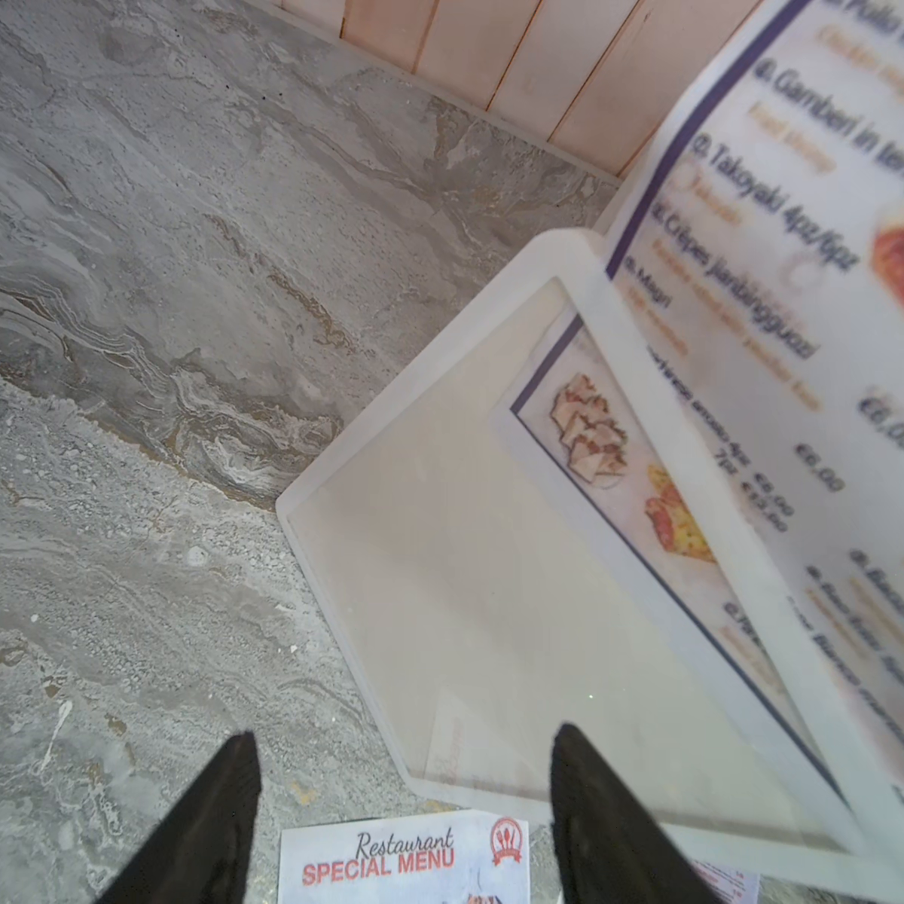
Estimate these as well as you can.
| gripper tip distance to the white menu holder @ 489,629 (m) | 0.097 |
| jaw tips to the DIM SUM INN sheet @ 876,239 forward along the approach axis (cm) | 3.1 |
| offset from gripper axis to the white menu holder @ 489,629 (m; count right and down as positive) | +0.031, +0.048 |
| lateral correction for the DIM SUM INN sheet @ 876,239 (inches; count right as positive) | +3.2 |
